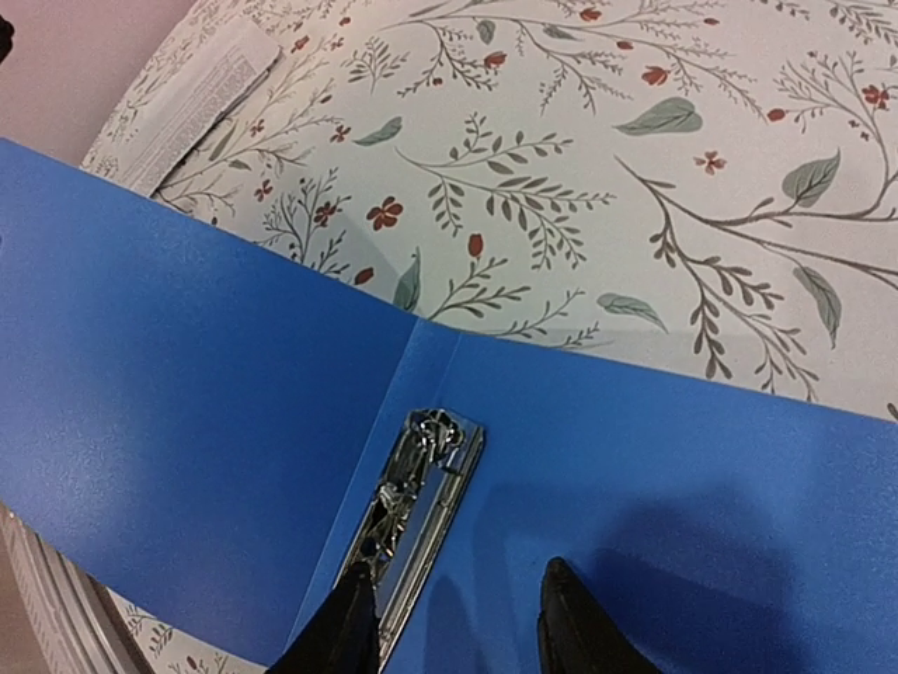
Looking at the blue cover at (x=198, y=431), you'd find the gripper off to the right in this shot.
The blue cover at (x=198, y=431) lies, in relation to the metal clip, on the left side of it in the image.
